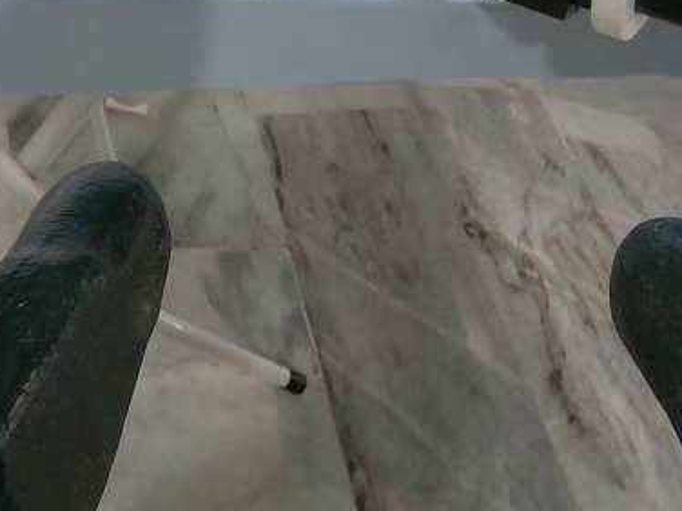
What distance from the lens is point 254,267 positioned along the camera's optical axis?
1.016 meters

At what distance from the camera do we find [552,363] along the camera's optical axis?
43.89 inches

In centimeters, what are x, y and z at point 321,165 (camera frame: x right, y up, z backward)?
(-2.9, 14.1, -115.2)

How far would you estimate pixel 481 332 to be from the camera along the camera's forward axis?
1.095 meters

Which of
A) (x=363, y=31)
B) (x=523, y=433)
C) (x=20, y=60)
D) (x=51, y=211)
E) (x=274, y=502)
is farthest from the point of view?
(x=523, y=433)

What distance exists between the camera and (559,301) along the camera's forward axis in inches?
46.47

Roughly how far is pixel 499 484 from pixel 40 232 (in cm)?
98.6

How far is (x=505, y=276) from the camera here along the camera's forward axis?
1.168 meters

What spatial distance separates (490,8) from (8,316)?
218 mm

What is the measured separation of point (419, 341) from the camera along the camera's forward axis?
105.1 centimetres

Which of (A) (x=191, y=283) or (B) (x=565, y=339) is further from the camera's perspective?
(B) (x=565, y=339)

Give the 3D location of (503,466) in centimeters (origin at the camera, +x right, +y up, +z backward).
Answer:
(21.6, -27.8, -100.3)

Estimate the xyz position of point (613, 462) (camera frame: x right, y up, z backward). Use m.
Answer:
(0.385, -0.291, -1.064)

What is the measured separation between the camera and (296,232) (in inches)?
42.11

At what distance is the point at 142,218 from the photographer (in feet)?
0.307

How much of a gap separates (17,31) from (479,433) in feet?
2.991

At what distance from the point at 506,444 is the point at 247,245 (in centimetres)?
44.4

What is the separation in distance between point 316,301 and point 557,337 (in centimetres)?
38.9

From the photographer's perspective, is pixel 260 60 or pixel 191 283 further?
pixel 191 283

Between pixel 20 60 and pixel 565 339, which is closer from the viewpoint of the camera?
pixel 20 60

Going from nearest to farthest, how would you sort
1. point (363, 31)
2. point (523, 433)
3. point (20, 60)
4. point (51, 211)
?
point (51, 211) < point (20, 60) < point (363, 31) < point (523, 433)

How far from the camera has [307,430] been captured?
0.935 m

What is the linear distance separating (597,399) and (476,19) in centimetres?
96.8
